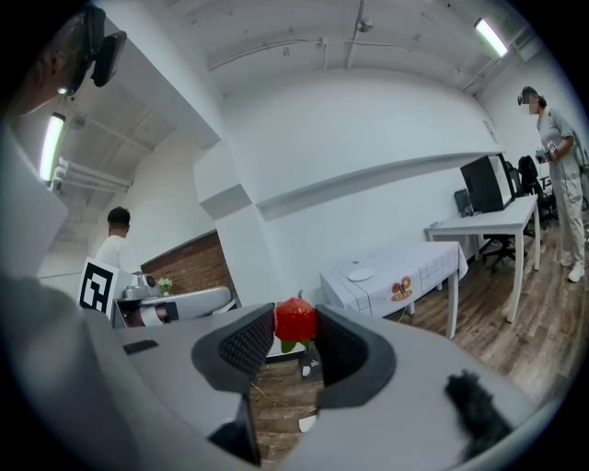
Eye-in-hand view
Let me check the distance from pixel column 229, row 213 to pixel column 240, row 112. Measure in inches. A rough figure will do. Tell me briefly. Around 46 inches, point to point.
Depth to pixel column 412, row 167, please. Measure in inches. A rough figure will do. Tell me briefly. I'd say 46 inches.
Does the photo show a strawberry? yes
Locate a plate and estimate the distance from the camera (inches). If it isn't there, say 'none'. column 360, row 273, 29 inches
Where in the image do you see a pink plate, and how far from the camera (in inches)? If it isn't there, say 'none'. none
